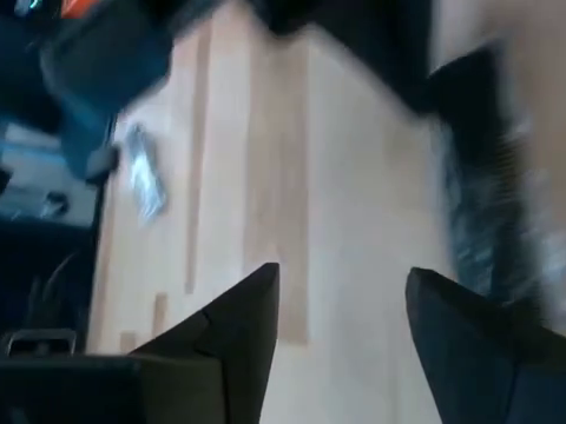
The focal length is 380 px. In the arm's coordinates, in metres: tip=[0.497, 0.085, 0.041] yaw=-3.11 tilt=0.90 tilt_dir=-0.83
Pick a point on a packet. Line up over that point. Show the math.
Packet: at (495, 201)
Where the gripper would land: (419, 290)
Offset right in the picture: about 0.031 m
Offset up in the picture: about 0.029 m
Picture right, in the arm's axes = (cos(yaw), sin(yaw)) = (cos(-3.11), sin(-3.11)) = (-1.000, -0.032)
Picture up, in the arm's axes = (-sin(yaw), cos(yaw)) = (0.032, -1.000)
Move = offset right * picture right + offset up * picture up = 0.031 * (-1.000, -0.032) + 0.029 * (0.032, -1.000) = (-0.030, -0.030) m
Target = tip + move = (0.497, 0.085) + (-0.030, -0.030) = (0.467, 0.055) m
Length of the move = sqrt((-0.030)^2 + (-0.030)^2) = 0.042 m
Already lined up (within 0.02 m)? 0.042 >= 0.02, so no
